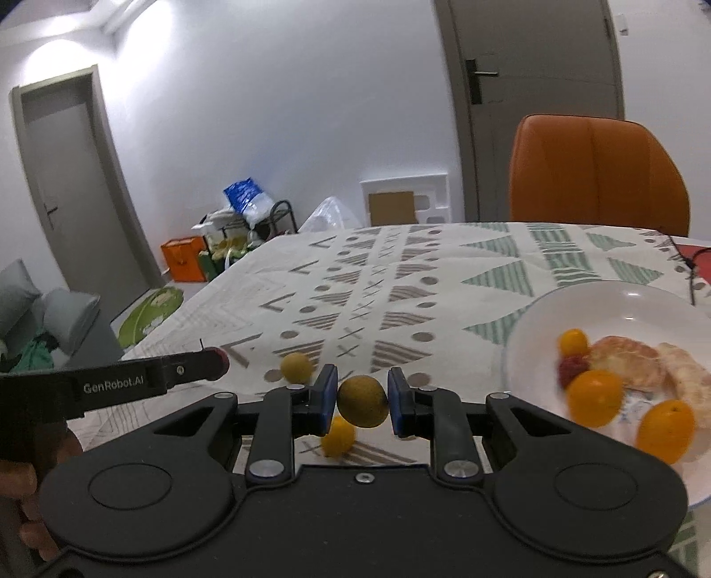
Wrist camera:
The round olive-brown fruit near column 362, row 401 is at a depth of 0.115 m.
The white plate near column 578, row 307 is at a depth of 0.229 m.
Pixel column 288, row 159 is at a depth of 1.765 m.
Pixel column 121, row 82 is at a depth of 1.691 m.
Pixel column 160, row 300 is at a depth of 2.196 m.
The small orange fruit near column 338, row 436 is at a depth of 0.198 m.
